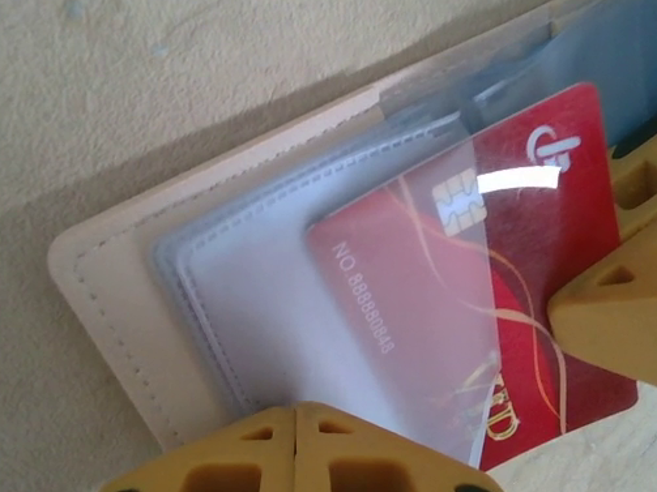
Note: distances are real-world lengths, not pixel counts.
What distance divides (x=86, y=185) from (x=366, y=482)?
0.195 feet

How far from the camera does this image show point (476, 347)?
0.346ft

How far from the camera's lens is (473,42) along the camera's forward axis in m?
0.098

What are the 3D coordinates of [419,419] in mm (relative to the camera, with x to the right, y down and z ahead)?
(19, 36, 109)

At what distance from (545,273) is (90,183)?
84 millimetres

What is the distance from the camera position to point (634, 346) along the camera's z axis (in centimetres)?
9.9

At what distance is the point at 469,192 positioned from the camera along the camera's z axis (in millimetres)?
89

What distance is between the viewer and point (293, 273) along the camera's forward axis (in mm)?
86

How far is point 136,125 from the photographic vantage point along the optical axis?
7.3 cm

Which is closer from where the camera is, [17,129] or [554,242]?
[17,129]

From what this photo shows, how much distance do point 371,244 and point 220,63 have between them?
0.038m

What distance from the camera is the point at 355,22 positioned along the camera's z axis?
85 mm

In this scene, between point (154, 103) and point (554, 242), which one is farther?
point (554, 242)

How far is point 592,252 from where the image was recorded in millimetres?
103

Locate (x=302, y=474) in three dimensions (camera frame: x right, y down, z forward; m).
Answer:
(-0.004, 0.030, 0.067)

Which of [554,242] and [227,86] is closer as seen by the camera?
[227,86]

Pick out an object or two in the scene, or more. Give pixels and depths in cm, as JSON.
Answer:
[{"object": "holder", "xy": [105, 285], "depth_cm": 7.5}, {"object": "card", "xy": [555, 238], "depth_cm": 9.9}]
